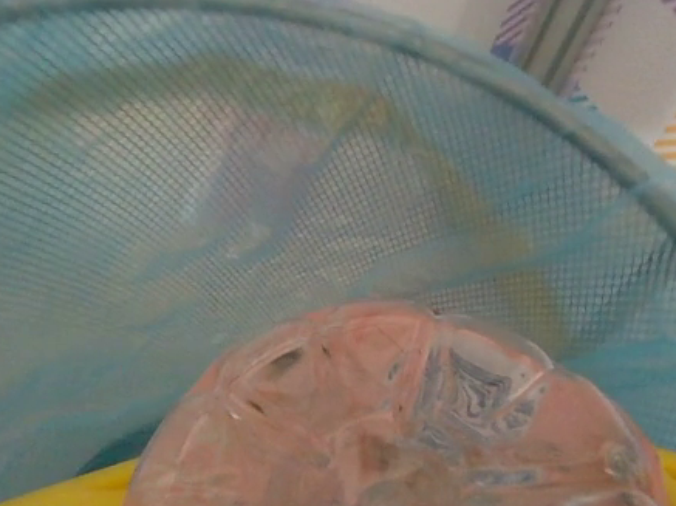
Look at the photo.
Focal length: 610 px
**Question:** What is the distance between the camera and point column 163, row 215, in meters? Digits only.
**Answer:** 0.263

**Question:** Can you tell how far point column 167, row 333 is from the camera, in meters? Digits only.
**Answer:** 0.309

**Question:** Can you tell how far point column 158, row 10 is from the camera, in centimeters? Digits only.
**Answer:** 20.7

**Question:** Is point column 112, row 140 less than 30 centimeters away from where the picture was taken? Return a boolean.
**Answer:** True

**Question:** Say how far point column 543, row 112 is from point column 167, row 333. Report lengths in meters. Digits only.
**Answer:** 0.206

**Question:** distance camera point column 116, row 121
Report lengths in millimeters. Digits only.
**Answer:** 224

